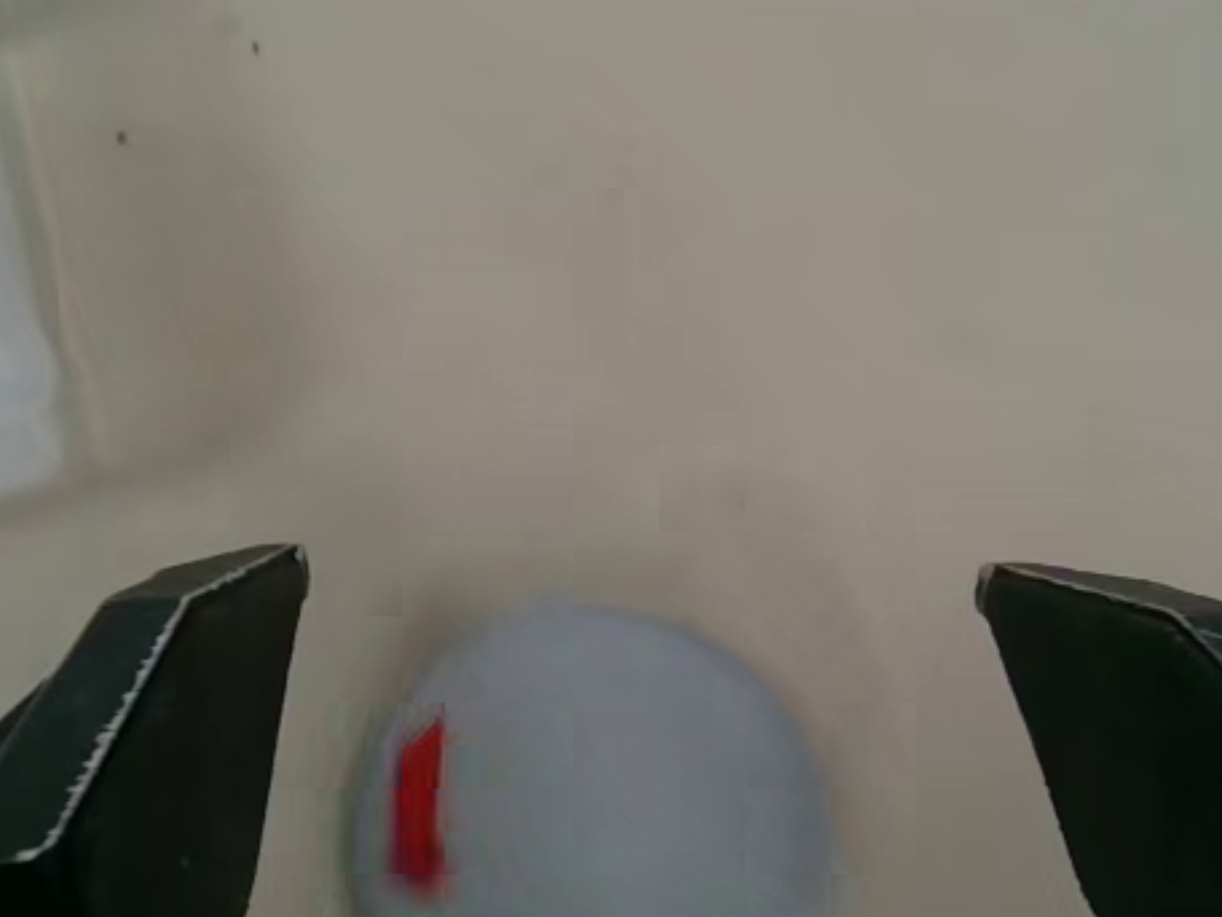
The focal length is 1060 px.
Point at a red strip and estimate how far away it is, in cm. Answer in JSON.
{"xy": [416, 848], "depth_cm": 11.0}
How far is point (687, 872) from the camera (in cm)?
11.1
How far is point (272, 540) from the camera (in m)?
0.136
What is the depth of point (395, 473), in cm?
14.3
